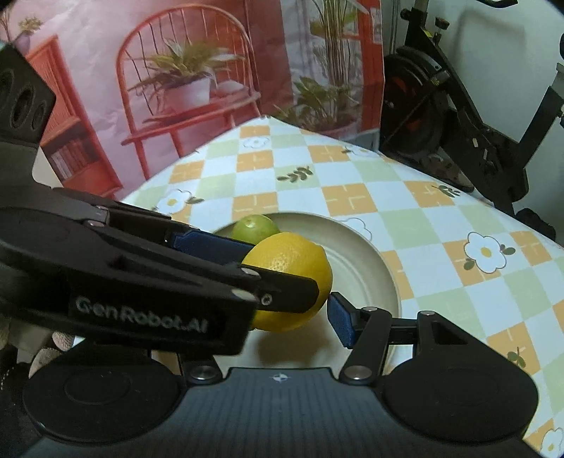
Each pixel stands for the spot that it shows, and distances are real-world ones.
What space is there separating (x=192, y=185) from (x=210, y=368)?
325 mm

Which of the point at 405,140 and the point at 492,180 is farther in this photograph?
the point at 405,140

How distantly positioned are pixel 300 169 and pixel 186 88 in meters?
0.538

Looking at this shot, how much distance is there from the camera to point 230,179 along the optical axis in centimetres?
34.9

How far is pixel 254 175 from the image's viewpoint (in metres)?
0.345

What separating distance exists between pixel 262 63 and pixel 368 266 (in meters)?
0.726

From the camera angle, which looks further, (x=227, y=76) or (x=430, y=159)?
(x=430, y=159)

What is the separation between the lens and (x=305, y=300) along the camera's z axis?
12.4 centimetres

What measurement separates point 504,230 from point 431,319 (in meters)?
0.258

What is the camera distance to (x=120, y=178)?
72.7cm

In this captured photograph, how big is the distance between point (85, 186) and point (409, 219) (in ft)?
2.920

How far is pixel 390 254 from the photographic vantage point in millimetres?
232

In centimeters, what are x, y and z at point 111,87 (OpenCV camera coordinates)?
(-46.8, -40.3, 53.8)

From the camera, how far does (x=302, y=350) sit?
0.179 metres

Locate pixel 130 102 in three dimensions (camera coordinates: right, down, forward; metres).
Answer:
(-0.428, -0.370, 0.597)

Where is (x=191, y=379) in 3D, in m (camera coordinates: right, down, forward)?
(-0.022, 0.036, 0.055)

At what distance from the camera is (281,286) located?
0.121 m

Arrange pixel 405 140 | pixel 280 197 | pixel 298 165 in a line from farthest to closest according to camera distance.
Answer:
pixel 405 140 > pixel 298 165 > pixel 280 197

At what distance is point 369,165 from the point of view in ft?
1.101

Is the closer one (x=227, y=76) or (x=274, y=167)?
(x=274, y=167)

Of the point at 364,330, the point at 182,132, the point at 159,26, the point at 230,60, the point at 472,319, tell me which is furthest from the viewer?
the point at 182,132

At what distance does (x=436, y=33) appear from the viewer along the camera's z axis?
588 mm

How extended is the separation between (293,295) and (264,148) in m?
0.319
